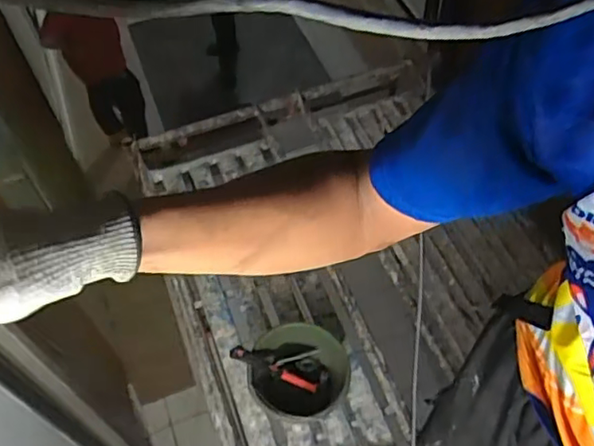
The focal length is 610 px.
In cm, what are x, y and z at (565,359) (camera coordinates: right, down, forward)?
(23.1, 11.7, 52.7)

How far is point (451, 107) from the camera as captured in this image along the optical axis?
38.8 cm

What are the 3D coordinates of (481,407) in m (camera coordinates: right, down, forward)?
(0.214, 0.214, 0.712)

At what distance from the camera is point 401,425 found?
1574mm

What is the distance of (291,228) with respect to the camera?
461mm

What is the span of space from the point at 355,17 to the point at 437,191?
257 mm

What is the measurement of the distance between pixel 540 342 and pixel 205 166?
156.5cm

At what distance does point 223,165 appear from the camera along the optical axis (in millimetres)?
2040

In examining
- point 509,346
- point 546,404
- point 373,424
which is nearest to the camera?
point 546,404

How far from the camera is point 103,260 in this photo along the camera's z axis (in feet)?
1.18

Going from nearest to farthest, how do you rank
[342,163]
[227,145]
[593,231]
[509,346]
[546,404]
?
[593,231]
[342,163]
[546,404]
[509,346]
[227,145]

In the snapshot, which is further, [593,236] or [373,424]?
[373,424]

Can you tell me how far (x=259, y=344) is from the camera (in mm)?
1516

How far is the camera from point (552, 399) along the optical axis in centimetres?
56.9

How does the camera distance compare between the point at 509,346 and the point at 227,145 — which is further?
the point at 227,145

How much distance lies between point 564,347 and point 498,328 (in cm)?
15.3

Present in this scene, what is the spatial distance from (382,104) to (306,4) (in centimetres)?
192.4

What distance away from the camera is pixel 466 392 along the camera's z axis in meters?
0.76

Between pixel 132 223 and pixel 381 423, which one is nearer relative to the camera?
pixel 132 223

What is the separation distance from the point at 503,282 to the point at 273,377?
2.539 feet

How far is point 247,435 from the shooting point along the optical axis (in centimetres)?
155.9

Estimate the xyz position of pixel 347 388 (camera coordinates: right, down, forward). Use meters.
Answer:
(0.131, 0.428, 1.590)

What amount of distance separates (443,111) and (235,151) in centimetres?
165.7
